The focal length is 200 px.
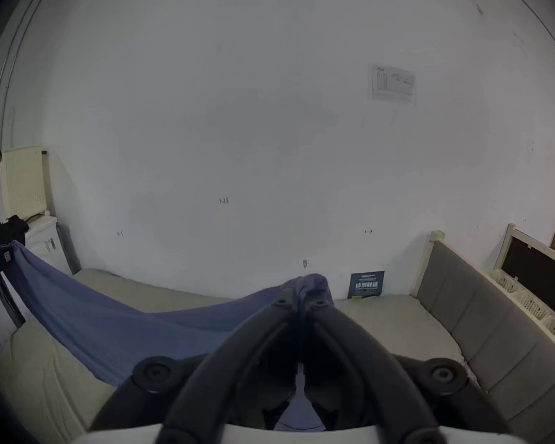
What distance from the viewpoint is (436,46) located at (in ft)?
1.587

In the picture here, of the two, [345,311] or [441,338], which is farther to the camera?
[345,311]

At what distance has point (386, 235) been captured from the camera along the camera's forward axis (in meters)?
0.818

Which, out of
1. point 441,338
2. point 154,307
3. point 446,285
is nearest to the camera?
point 441,338

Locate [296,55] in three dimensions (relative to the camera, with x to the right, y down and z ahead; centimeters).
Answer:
(5.2, -62.1, 59.0)

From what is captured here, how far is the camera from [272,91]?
64.8 centimetres

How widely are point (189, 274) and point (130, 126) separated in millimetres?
746

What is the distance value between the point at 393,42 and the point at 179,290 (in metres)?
1.542

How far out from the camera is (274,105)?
66.6 cm

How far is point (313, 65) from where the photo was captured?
600 millimetres

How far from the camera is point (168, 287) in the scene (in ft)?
3.205

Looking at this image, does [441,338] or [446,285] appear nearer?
[441,338]

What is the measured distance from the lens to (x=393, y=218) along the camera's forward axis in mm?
789

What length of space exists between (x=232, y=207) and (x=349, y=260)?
21.86 inches

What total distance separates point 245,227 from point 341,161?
1.512 feet

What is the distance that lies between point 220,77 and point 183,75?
0.559 ft

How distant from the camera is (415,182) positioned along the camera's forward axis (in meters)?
0.727

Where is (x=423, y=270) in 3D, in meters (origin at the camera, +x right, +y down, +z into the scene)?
(0.693, 0.252, 0.796)

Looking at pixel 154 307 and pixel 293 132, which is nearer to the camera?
pixel 293 132

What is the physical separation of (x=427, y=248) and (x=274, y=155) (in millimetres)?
816

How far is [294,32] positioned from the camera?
1.811 feet

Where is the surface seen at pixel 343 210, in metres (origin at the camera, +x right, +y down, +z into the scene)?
(0.264, -0.044, 0.790)

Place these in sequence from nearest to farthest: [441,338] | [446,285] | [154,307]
[441,338]
[446,285]
[154,307]
